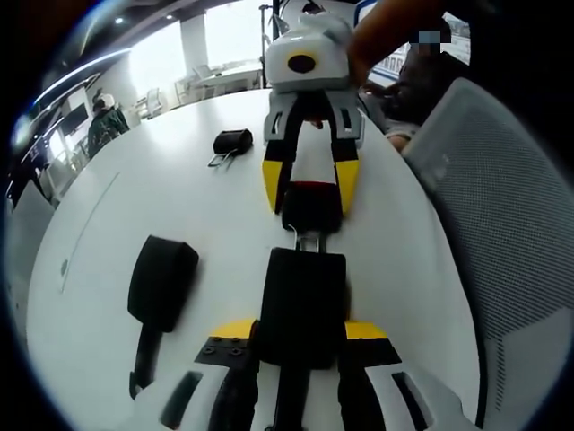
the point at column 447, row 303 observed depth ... 4.7 inches
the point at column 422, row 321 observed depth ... 4.5 inches
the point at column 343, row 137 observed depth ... 6.1 inches
